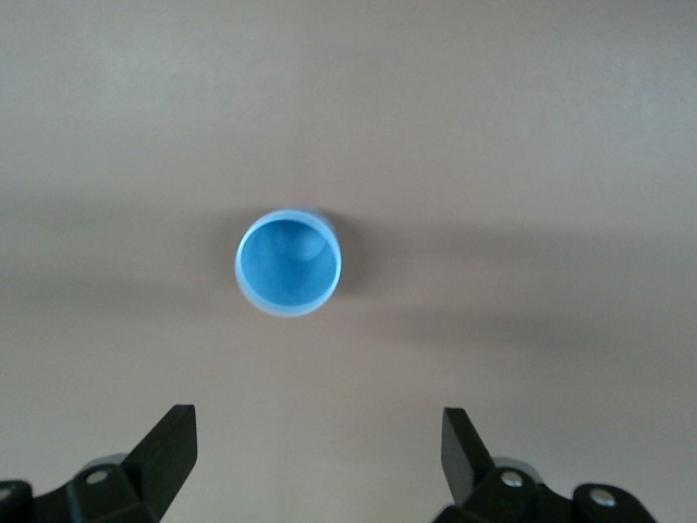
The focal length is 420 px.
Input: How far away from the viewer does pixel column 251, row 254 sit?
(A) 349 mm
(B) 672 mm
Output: (A)
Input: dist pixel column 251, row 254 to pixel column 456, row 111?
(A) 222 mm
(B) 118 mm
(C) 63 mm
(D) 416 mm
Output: (A)
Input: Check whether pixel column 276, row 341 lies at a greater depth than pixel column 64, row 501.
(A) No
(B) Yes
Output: (B)
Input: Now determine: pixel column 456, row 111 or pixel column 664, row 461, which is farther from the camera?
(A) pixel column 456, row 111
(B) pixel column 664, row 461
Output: (B)
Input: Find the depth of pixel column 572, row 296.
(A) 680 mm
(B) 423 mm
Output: (B)
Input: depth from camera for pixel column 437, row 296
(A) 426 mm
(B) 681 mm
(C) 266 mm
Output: (A)
